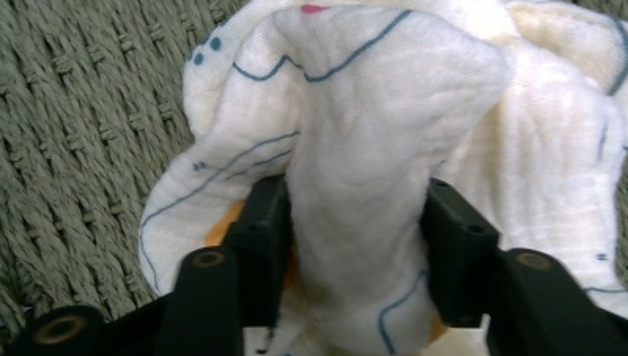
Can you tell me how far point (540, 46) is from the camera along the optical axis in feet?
0.303

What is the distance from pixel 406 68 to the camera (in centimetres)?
7.9

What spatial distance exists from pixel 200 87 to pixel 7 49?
0.072 metres

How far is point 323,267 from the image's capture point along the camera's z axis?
3.46 inches

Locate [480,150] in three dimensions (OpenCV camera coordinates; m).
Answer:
(0.046, -0.008, 0.094)

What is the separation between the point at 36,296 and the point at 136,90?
3.20 inches

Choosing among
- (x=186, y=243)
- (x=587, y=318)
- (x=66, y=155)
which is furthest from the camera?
(x=66, y=155)

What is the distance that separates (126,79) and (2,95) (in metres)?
0.041

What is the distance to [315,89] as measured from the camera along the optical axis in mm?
86

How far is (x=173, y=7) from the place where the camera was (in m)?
0.110

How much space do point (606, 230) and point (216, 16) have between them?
127 mm

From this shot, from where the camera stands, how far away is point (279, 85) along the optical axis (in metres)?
0.088

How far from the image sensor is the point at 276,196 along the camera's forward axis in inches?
3.29

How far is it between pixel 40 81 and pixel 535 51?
0.492ft

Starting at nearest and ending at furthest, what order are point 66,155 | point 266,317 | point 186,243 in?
1. point 266,317
2. point 186,243
3. point 66,155

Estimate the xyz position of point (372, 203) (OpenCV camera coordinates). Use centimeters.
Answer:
(1.4, 0.6, 8.3)

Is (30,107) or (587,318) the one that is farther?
(30,107)

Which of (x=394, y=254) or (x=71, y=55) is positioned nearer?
(x=394, y=254)

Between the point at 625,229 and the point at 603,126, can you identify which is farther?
the point at 625,229

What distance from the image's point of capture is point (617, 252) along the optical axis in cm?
11.7

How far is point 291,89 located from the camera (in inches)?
3.49

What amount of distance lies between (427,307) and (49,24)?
14.2cm

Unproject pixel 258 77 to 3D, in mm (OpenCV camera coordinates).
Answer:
(-14, -26, 88)
